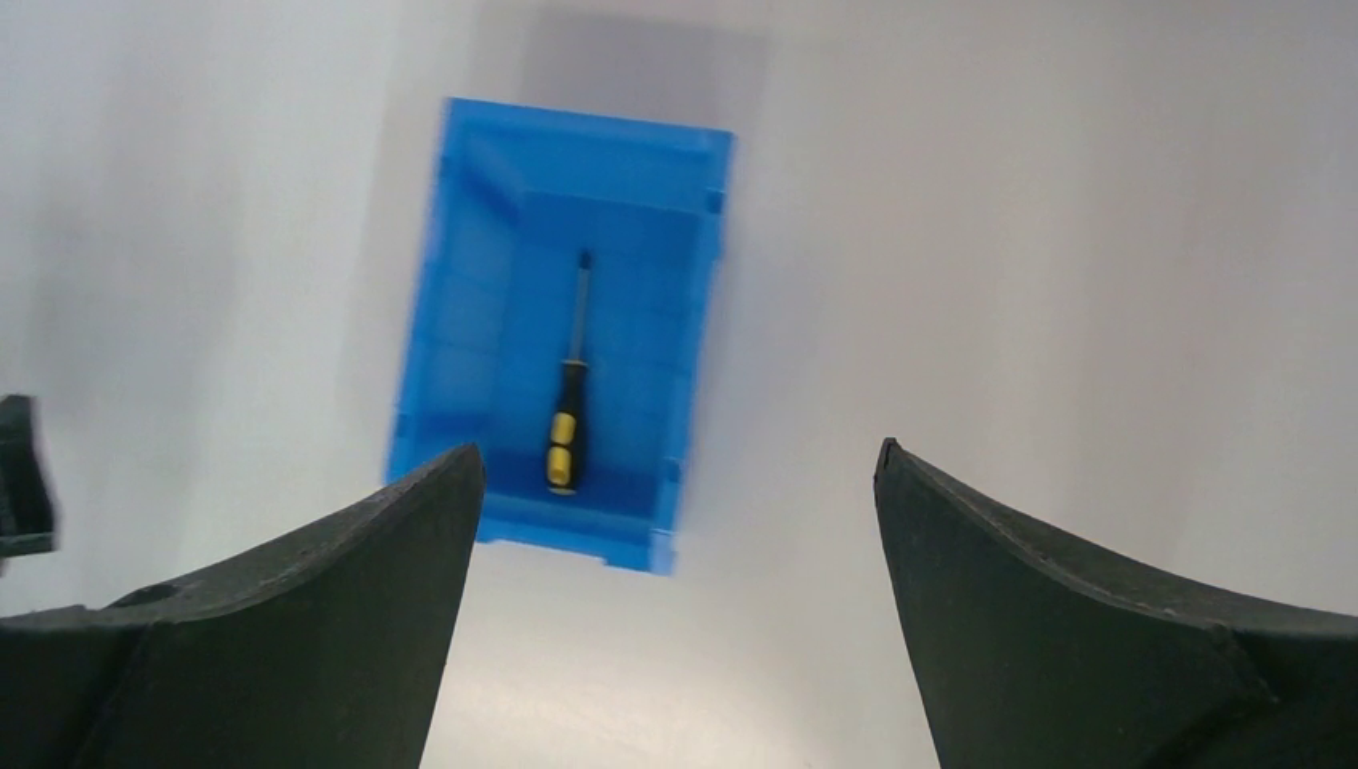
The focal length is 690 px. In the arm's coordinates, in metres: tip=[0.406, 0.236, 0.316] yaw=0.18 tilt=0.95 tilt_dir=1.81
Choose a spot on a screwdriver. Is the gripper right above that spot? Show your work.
Screwdriver: at (567, 420)
Spot straight below the gripper: (718, 437)
Gap right in the picture: about -0.095 m
Gap up in the picture: about 0.010 m
Picture right, in the arm's axes = (cos(yaw), sin(yaw)) = (cos(0.18), sin(0.18)) = (0.984, 0.179)
Picture up, in the arm's axes = (-sin(yaw), cos(yaw)) = (-0.179, 0.984)
Move = gap right * picture right + gap up * picture up = -0.095 * (0.984, 0.179) + 0.010 * (-0.179, 0.984) = (-0.095, -0.007) m
Target = tip + move = (0.406, 0.236) + (-0.095, -0.007) = (0.311, 0.229) m
Length of the move = sqrt((-0.095)^2 + (-0.007)^2) = 0.095 m
Lined up (within 0.02 m)? 0.095 >= 0.02, so no
